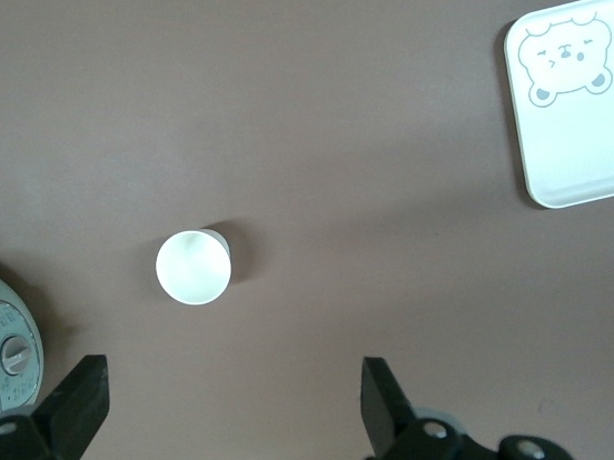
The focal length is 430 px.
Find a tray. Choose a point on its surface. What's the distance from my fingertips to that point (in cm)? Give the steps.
Where the fingertips would meet: pixel (234, 379), depth ≈ 16.4 cm
Tray: pixel (558, 48), depth ≈ 48.1 cm
Ahead = object depth − fingertip depth = 48.1 − 16.4 = 31.7 cm
Right of the fingertips ≈ 34.5 cm
Down from the fingertips ≈ -25.2 cm
Straight-line distance = √(ahead² + right² + down²) = √(31.7² + 34.5² + (-25.2)²) = 53.2 cm
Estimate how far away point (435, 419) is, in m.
0.109
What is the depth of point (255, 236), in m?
0.517
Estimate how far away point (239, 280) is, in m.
0.524
